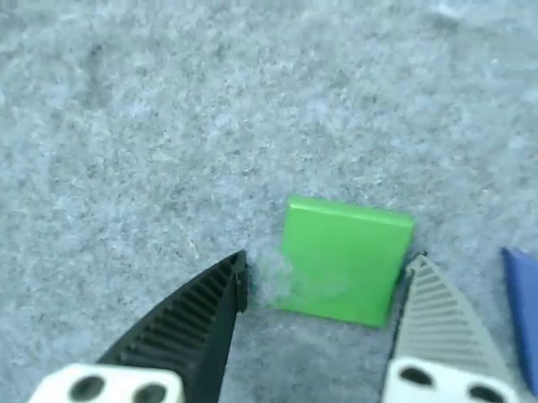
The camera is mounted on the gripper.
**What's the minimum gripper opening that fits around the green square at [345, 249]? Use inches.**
roughly 1.3in

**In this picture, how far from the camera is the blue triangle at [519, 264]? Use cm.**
Roughly 10.7cm from the viewpoint.

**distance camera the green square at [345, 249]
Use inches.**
4.2in or so.

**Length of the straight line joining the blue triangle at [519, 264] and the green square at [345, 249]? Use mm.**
They're about 50mm apart.

